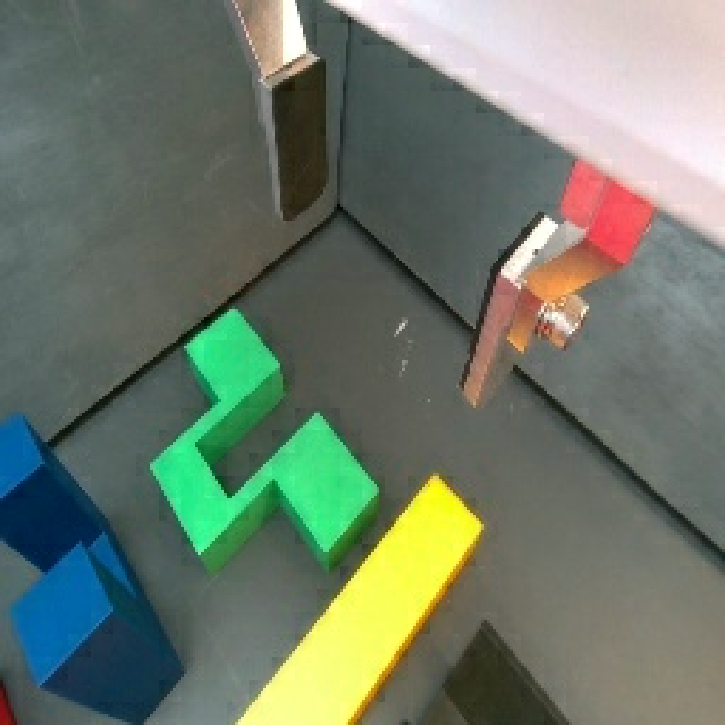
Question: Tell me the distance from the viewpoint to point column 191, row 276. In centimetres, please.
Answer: Estimated at 35.9 centimetres.

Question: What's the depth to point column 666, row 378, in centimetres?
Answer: That's 27.6 centimetres.

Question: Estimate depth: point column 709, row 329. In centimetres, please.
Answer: Close to 24.5 centimetres.

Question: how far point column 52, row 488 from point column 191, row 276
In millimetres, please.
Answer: Roughly 176 millimetres.

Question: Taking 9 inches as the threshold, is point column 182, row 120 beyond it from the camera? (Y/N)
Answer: Y

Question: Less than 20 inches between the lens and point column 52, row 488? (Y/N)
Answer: Y

